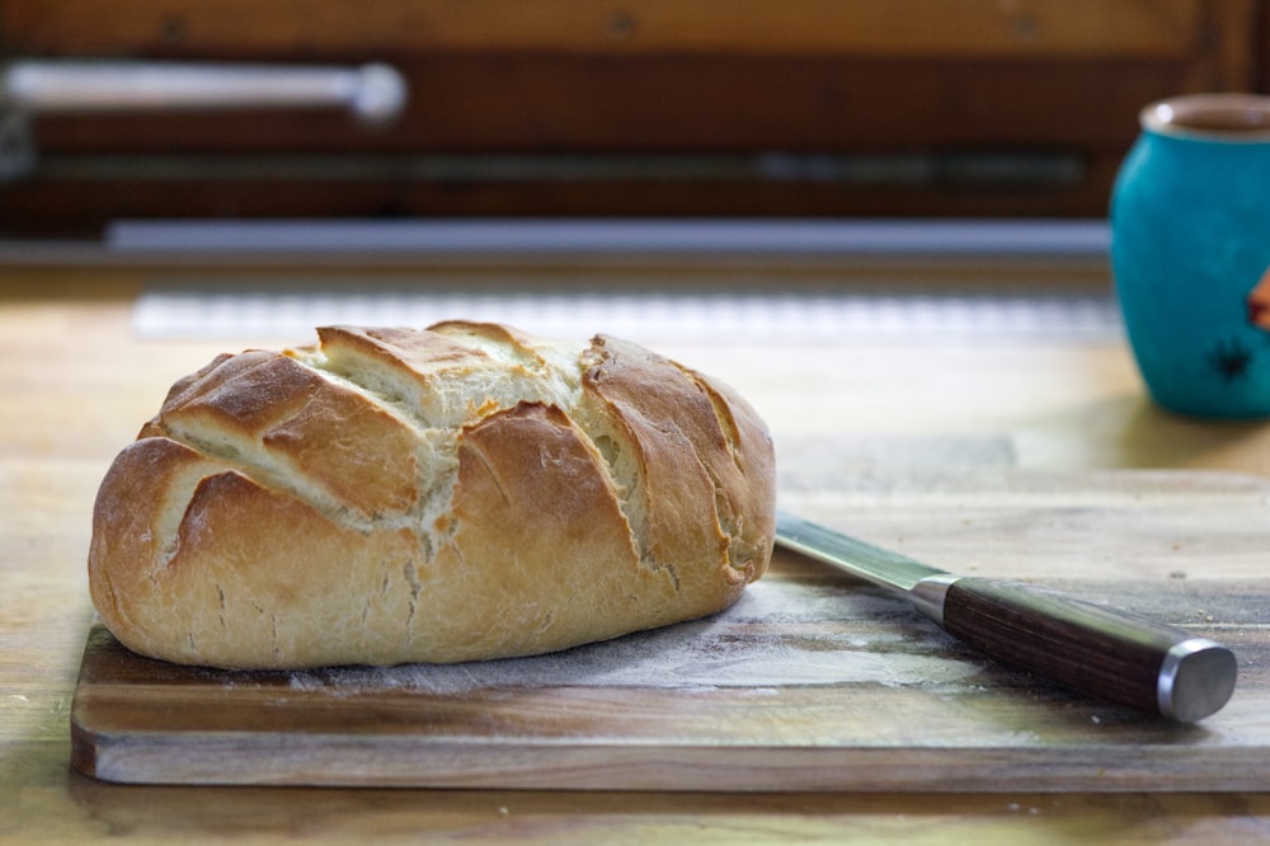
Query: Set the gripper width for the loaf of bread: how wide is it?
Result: Roughly 11 cm
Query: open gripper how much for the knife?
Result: Roughly 3 cm
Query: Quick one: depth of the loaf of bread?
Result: Roughly 83 cm
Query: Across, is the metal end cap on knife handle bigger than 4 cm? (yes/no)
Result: No
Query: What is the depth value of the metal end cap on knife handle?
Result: Roughly 79 cm
